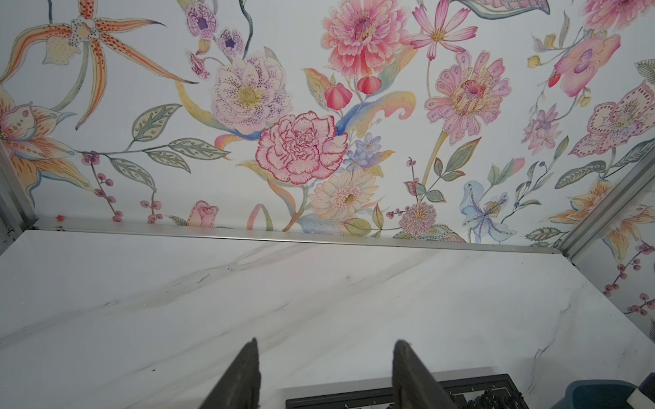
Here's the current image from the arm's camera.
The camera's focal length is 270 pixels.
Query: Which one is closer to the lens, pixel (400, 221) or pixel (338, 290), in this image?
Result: pixel (338, 290)
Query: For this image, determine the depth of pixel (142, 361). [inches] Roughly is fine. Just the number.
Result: 13
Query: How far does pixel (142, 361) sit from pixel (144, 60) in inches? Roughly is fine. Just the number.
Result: 14
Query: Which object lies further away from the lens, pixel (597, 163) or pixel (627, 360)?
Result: pixel (597, 163)
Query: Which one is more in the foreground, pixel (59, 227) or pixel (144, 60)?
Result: pixel (144, 60)
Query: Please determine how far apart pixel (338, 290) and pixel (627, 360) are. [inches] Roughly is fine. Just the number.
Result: 21
